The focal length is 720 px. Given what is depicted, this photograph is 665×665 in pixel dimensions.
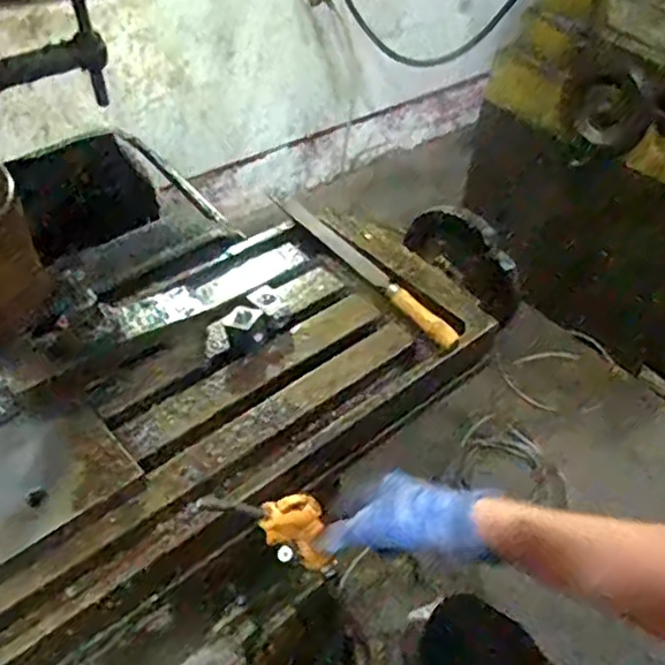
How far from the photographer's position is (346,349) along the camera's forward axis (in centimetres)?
62.1

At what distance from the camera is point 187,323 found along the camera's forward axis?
0.612 meters

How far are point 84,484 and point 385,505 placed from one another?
211mm

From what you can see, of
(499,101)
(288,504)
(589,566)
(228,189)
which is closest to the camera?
(589,566)

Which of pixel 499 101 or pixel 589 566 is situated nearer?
pixel 589 566

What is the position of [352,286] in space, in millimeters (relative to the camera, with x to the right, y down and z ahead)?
(21, -48, 751)

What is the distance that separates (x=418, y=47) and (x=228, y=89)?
0.689m

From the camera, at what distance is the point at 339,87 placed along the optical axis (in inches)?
85.29

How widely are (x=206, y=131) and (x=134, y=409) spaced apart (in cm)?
156.4

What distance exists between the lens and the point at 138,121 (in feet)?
6.134

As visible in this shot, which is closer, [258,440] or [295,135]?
[258,440]

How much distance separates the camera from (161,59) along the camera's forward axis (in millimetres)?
1776

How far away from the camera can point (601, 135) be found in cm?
136.7

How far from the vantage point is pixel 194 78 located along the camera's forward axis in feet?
6.092

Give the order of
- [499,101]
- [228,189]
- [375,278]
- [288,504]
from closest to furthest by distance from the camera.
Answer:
[288,504] < [375,278] < [499,101] < [228,189]

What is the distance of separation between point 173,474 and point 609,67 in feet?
3.569

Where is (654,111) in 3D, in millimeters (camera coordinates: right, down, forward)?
(562, -386, 1242)

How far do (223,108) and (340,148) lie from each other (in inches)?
19.10

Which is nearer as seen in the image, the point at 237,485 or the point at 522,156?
the point at 237,485

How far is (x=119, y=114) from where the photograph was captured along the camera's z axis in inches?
72.72

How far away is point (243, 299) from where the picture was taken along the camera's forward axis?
0.622m

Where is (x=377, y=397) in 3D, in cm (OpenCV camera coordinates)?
(3.7, 5.3, 59.0)

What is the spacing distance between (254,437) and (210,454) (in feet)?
0.118
